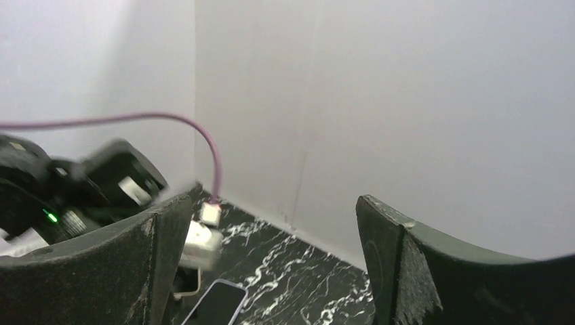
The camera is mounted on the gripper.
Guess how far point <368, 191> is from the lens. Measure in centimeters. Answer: 67.8 centimeters
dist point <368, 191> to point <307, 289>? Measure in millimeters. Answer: 255 millimeters
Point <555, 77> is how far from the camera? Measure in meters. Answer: 0.465 meters
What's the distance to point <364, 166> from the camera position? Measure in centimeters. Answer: 67.0 centimeters
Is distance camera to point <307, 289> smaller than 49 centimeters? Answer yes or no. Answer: no
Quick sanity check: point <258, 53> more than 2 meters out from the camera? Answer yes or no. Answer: no
